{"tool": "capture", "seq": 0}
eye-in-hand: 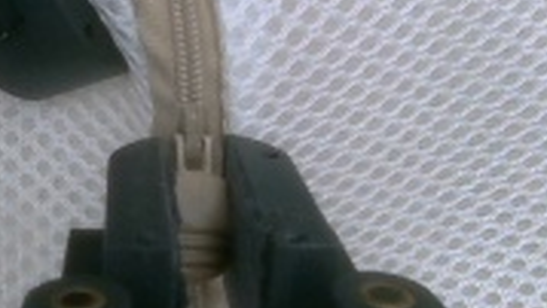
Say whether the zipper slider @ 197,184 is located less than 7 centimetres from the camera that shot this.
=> no
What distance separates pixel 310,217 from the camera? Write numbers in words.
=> eight centimetres
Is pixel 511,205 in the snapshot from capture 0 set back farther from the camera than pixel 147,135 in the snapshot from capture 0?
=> yes
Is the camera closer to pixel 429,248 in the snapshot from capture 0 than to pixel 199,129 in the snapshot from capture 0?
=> no
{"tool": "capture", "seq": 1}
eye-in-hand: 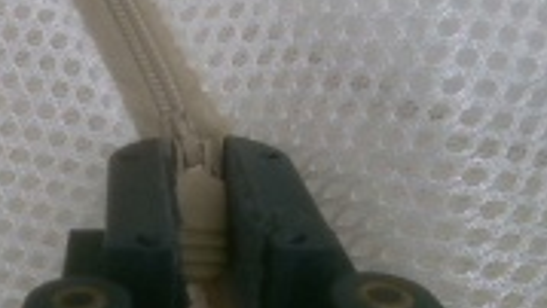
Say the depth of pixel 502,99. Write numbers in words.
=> twelve centimetres
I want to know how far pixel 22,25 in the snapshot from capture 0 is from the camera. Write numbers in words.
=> ten centimetres
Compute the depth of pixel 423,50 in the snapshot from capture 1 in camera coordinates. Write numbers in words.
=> eleven centimetres
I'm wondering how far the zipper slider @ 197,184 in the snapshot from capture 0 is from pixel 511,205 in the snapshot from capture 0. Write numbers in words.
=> eight centimetres
